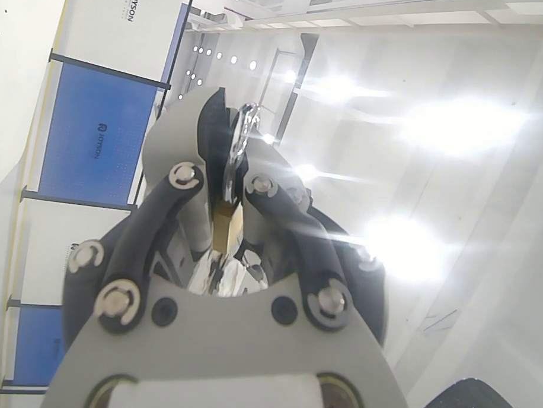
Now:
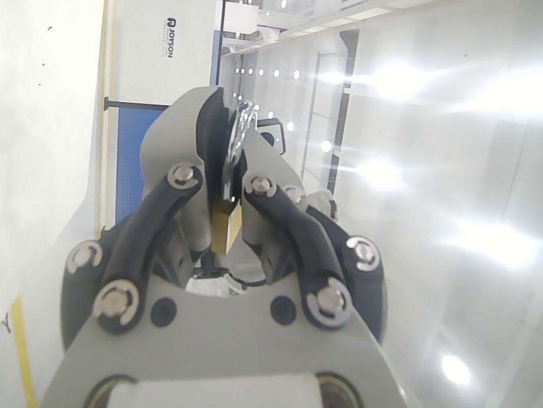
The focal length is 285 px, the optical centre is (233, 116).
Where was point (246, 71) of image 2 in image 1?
[204, 51]
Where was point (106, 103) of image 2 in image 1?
[51, 56]
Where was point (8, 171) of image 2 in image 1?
out of view
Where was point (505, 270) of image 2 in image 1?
[400, 273]
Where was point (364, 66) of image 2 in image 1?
[317, 71]
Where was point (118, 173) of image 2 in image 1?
[51, 132]
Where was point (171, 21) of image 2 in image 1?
out of view
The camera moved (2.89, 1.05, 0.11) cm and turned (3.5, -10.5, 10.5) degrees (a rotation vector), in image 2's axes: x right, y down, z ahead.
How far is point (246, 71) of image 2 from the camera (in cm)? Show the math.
In image 1: (204, 51)
Lens distortion: small
Without the rotation = (204, 51) rotated by (-3.5, 10.5, -10.5) degrees = (247, 71)
Parallax in x = 247 - 246 = 1 px, too small to triangulate
Estimated depth ≈ 947.5 cm
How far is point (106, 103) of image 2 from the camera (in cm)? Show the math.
In image 1: (51, 56)
Lens distortion: too large to triangulate
Estimated depth ≈ 298.8 cm
